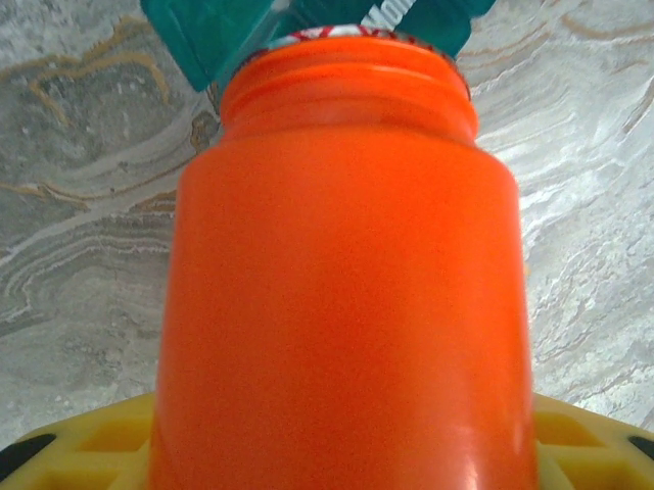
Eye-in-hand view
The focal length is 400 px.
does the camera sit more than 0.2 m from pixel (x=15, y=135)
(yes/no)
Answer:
no
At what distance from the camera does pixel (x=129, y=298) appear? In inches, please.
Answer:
4.3 in
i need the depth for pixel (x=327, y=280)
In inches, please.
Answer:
2.0 in
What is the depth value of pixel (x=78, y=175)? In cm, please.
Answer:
10.0 cm
